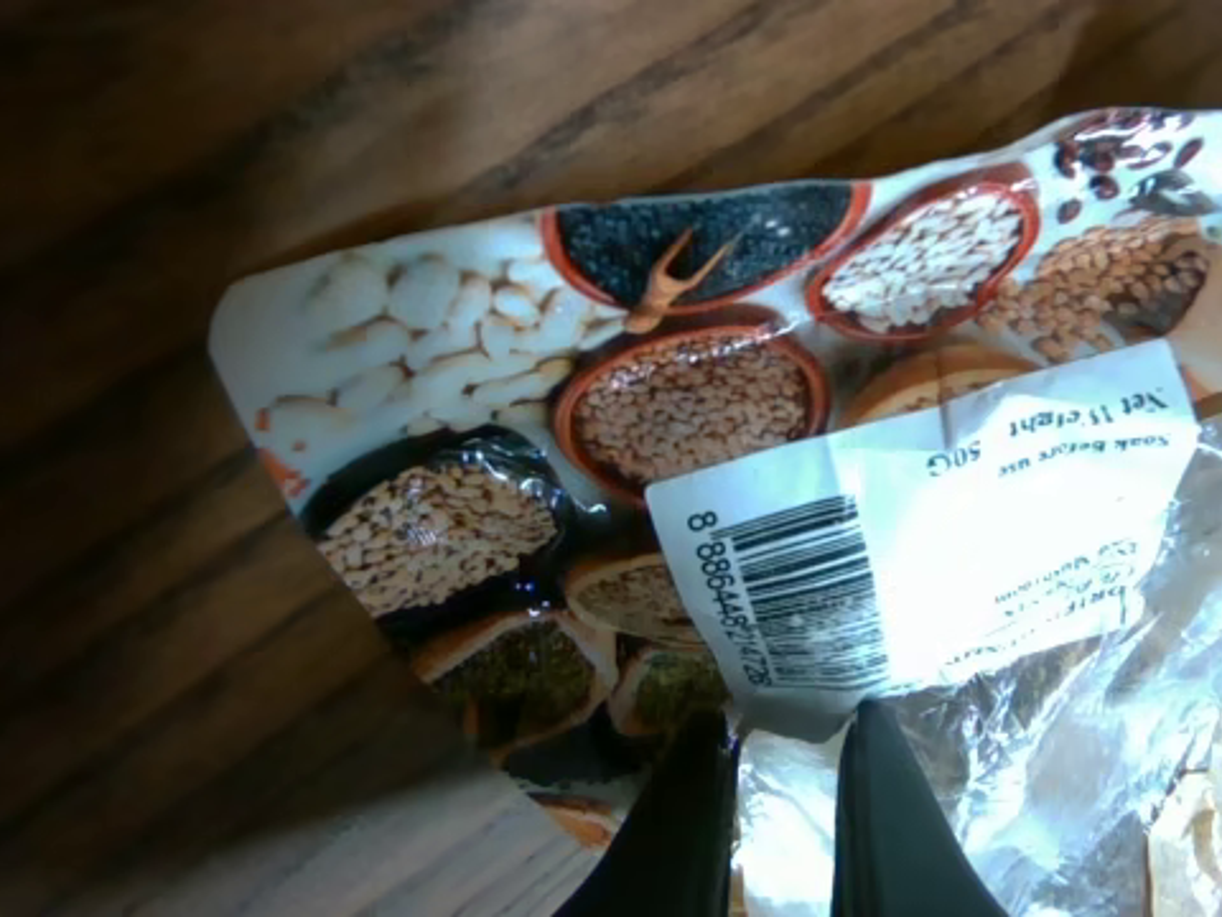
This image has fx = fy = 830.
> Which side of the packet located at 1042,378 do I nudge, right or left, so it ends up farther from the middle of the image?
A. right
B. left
B
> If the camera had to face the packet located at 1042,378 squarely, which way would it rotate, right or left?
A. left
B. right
B
